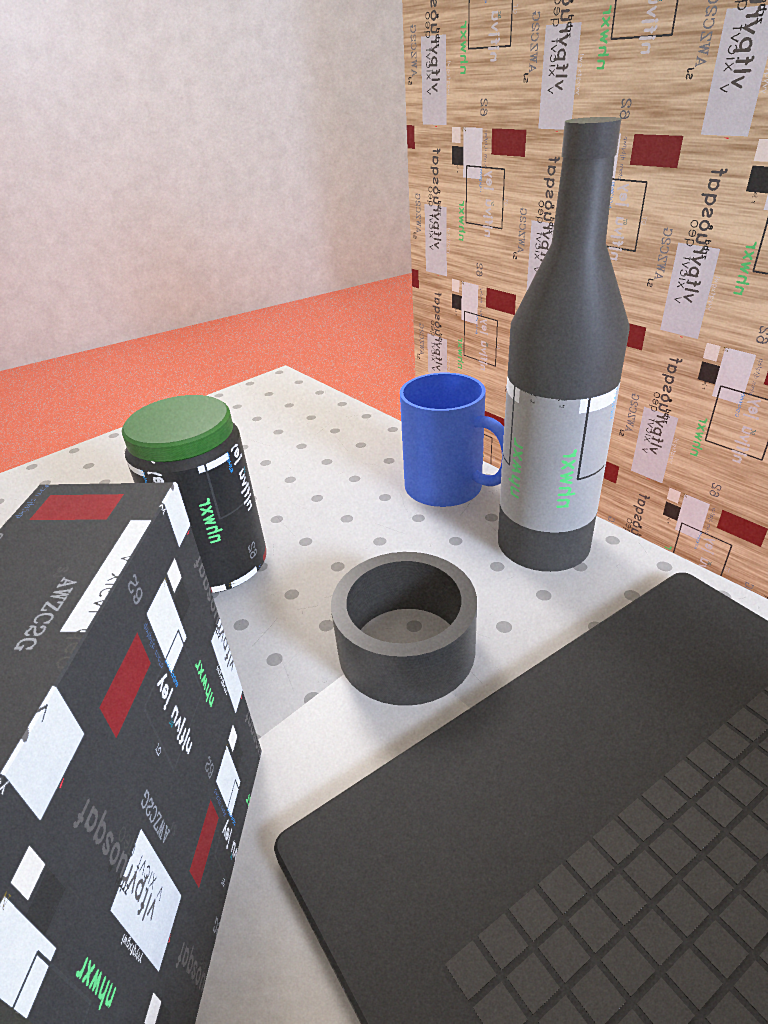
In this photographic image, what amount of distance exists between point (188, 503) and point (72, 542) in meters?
0.208

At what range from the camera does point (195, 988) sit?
0.275 m

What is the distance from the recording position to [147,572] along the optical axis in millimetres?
234

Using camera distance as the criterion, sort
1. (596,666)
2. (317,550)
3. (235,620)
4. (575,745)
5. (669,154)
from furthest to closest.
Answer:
(669,154), (317,550), (235,620), (596,666), (575,745)

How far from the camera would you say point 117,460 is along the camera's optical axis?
26.56 inches

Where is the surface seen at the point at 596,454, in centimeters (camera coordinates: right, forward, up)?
(14.9, 43.4, 4.0)

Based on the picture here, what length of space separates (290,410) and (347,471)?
16.0 cm

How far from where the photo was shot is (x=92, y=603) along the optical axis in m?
0.204

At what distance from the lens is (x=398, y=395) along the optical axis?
2.400 meters

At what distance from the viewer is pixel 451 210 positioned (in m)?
0.838

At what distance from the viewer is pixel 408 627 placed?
1.490 ft

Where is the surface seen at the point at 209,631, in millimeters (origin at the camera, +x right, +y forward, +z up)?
(-83, 296, -57)

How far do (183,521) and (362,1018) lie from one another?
0.737 ft

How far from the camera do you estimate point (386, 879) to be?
1.004 feet

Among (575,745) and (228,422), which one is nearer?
(575,745)

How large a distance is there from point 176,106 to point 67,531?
10.271 feet

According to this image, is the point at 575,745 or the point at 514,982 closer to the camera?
the point at 514,982

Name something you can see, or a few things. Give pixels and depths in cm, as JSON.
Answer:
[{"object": "jar", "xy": [204, 479], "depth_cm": 43.2}, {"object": "mug", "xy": [445, 438], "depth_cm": 52.7}]
